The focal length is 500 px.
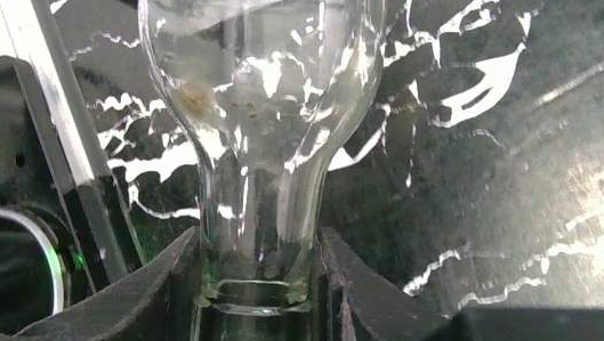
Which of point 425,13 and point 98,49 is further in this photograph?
point 98,49

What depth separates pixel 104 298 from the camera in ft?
0.29

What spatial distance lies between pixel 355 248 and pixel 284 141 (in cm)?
5.4

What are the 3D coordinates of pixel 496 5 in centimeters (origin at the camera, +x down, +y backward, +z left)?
(-4.9, -15.0, -5.8)

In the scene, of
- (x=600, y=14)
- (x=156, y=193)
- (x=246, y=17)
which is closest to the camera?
(x=246, y=17)

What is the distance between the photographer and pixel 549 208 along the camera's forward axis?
143mm

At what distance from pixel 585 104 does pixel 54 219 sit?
0.639 feet

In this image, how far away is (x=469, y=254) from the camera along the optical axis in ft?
0.49

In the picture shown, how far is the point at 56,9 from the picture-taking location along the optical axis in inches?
8.40

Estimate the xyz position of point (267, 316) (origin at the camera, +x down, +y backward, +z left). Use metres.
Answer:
(0.035, -0.116, 0.008)

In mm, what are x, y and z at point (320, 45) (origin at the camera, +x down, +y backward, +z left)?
(-29, -117, -4)

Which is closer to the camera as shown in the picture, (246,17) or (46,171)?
(246,17)

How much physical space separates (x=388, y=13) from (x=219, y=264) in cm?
9.7

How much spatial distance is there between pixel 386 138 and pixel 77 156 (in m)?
0.13

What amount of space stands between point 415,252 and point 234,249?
2.42 inches

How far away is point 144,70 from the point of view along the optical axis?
194 mm

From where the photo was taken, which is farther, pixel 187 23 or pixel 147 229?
pixel 147 229

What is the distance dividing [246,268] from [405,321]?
0.05 metres

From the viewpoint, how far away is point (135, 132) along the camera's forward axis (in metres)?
0.20

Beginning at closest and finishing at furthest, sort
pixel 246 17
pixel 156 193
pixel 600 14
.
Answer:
pixel 246 17, pixel 600 14, pixel 156 193

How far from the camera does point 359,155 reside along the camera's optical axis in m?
0.16

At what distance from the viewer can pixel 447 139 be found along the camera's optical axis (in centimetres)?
15.4

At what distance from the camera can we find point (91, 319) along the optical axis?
0.248ft
